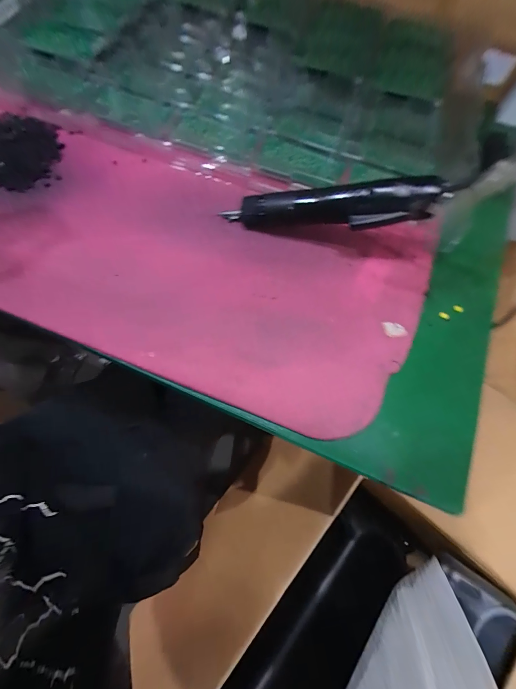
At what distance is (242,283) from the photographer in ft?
1.06

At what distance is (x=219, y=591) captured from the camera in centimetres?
50.9

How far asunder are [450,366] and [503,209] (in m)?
0.23

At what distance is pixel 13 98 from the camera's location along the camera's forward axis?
15.09 inches

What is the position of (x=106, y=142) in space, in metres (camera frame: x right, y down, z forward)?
(-0.198, -0.264, 0.381)

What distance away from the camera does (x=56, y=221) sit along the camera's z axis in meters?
0.35

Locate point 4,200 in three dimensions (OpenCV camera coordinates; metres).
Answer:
(-0.295, -0.167, 0.339)

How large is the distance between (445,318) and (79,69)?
1.942ft

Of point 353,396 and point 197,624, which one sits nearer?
point 353,396

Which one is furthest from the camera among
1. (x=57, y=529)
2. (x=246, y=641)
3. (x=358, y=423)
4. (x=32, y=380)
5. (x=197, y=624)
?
(x=32, y=380)

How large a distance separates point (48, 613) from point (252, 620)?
33.0 cm

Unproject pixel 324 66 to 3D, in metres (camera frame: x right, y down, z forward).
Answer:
(0.100, -0.418, 0.439)

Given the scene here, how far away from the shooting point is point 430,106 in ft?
1.34

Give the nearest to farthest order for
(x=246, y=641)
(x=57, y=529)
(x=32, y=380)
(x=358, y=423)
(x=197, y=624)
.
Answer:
1. (x=358, y=423)
2. (x=57, y=529)
3. (x=246, y=641)
4. (x=197, y=624)
5. (x=32, y=380)

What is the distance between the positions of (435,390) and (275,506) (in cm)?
40.0

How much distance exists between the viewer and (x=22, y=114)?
1.255ft

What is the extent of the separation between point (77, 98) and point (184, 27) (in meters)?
0.18

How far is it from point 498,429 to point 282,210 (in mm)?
506

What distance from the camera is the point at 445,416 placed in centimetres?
28.8

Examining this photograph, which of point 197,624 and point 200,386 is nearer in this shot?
point 200,386

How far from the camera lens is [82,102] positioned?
0.38 metres

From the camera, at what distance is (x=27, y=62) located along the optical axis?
398 millimetres

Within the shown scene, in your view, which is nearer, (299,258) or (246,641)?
(299,258)
